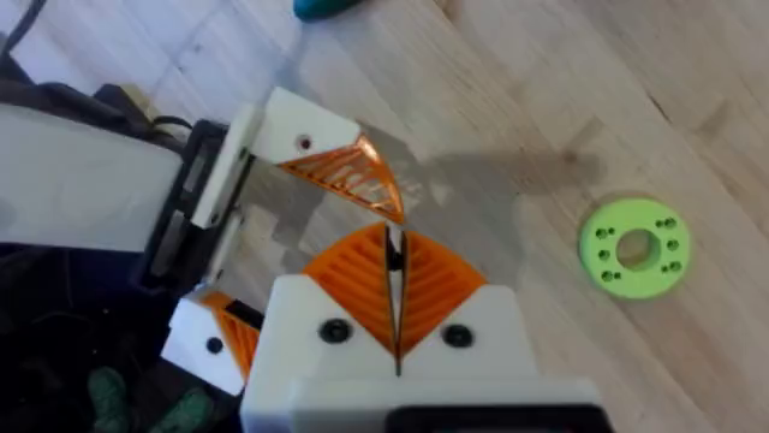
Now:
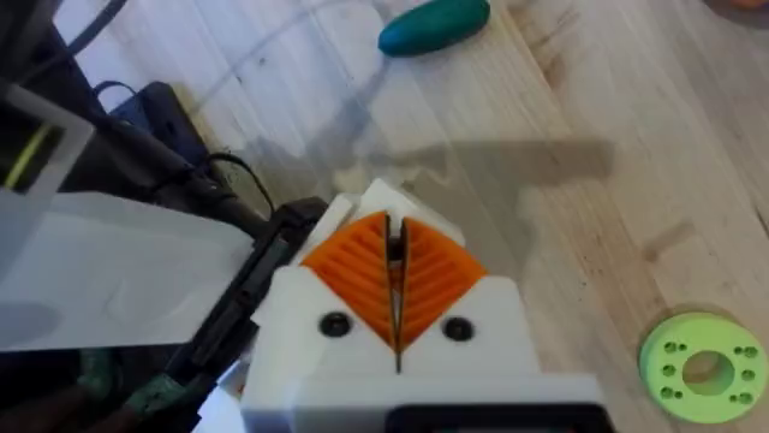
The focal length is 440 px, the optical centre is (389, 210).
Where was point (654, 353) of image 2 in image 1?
[588, 242]
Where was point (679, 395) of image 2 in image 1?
[618, 275]
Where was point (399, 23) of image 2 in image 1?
out of view
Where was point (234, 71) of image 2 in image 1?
[175, 62]
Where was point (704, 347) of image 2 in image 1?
[630, 226]
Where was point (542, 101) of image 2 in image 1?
[448, 36]
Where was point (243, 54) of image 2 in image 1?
[179, 46]
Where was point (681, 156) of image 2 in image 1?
[578, 62]
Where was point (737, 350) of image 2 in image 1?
[658, 224]
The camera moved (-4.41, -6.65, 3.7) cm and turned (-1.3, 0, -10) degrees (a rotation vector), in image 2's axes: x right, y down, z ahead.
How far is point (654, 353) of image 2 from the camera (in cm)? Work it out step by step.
Match in image 1: (588, 242)
Lens distortion: small
With the camera's turn undone = (588, 242) rotated by (1.3, 0, 10) degrees = (580, 266)
Shift in y = 266 - 353 = -87 px
Pixels from centre = 266 - 210 = 56 px
Depth = (focal length · move down - pixels from centre · move ahead) / shift = (440 · (-6.65) - 56 · 3.7) / (-87) = (-2926 - 207.2) / (-87) = -3133.2 / (-87) = 36.0 cm
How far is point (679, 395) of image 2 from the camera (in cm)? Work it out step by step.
Match in image 1: (618, 275)
Lens distortion: small
With the camera's turn undone = (618, 275) rotated by (1.3, 0, 10) degrees = (603, 303)
Shift in y = 303 - 395 = -92 px
Pixels from centre = 303 - 210 = 93 px
Depth = (focal length · move down - pixels from centre · move ahead) / shift = (440 · (-6.65) - 93 · 3.7) / (-92) = (-2926 - 344.1) / (-92) = -3270.1 / (-92) = 35.5 cm
